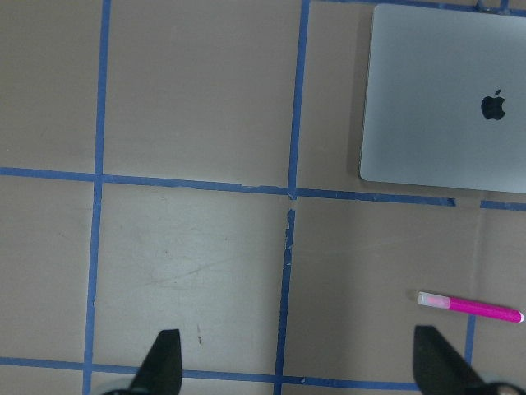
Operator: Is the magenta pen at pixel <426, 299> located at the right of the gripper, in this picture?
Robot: Yes
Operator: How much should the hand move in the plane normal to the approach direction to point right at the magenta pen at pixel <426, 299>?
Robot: 18.8 cm to the right / 10.2 cm down
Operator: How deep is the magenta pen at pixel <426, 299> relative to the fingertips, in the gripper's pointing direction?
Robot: 30.5 cm
